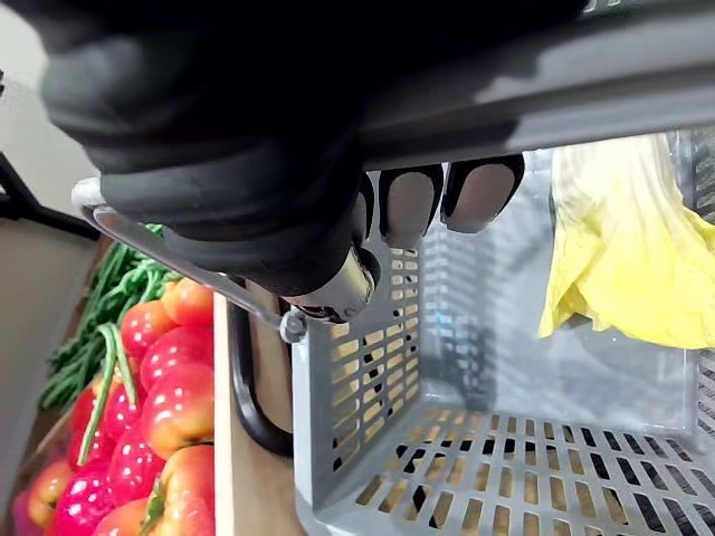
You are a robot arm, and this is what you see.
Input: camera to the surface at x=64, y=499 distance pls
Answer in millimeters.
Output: 331 mm
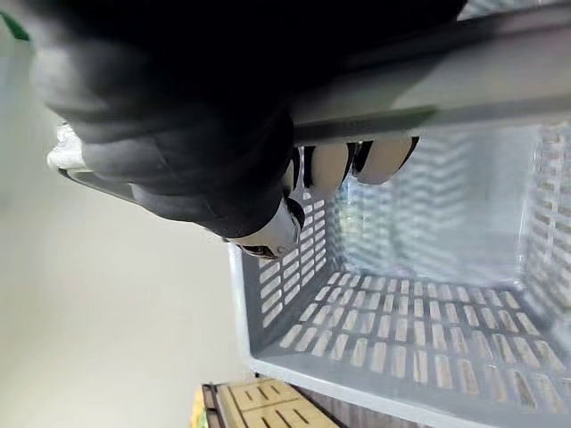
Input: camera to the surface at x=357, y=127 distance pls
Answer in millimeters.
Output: 63 mm
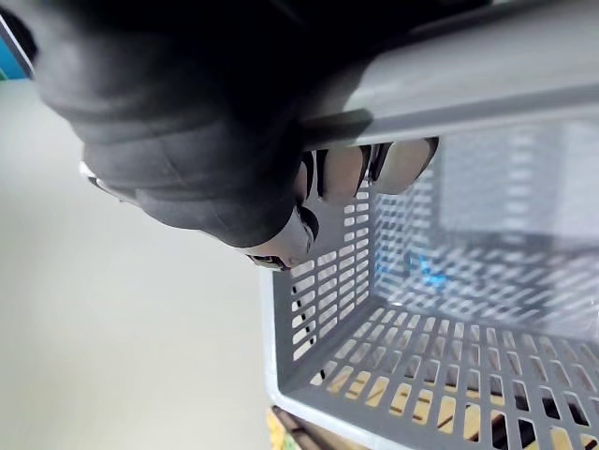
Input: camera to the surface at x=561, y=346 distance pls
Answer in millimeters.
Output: 246 mm
